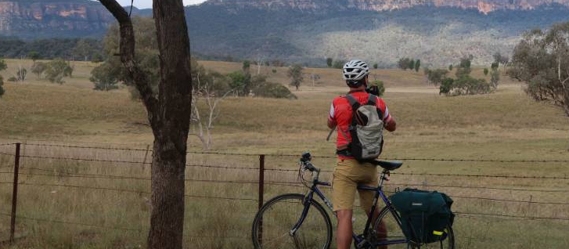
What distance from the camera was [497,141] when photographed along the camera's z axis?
42.6 metres

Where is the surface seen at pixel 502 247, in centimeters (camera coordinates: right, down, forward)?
(287, 161, 852)

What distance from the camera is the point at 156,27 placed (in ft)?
16.9

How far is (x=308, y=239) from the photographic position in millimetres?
6957

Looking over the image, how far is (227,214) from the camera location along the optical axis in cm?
884

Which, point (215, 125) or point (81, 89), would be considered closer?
point (215, 125)

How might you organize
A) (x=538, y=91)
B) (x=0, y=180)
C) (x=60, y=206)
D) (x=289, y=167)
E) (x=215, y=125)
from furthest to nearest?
1. (x=215, y=125)
2. (x=538, y=91)
3. (x=289, y=167)
4. (x=0, y=180)
5. (x=60, y=206)

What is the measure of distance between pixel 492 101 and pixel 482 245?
217ft

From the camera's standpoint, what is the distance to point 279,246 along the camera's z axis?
274 inches

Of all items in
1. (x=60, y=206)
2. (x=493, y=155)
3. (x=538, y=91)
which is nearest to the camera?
(x=60, y=206)

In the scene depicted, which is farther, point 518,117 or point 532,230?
point 518,117

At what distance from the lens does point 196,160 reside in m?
22.9

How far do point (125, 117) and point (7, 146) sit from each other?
33325mm

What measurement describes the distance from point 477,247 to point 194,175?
313 inches

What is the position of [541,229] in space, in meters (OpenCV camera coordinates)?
(4.65, 1.89, 11.74)

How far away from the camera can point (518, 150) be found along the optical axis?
120ft

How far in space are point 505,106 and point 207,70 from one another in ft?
104

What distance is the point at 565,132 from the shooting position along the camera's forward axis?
5079 cm

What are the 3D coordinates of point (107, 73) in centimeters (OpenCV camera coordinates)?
(-1351, -391, 4757)

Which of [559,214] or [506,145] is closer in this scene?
[559,214]

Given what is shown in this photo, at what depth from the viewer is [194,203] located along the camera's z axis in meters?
10.5

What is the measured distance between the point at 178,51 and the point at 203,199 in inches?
248

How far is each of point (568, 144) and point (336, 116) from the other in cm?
3840
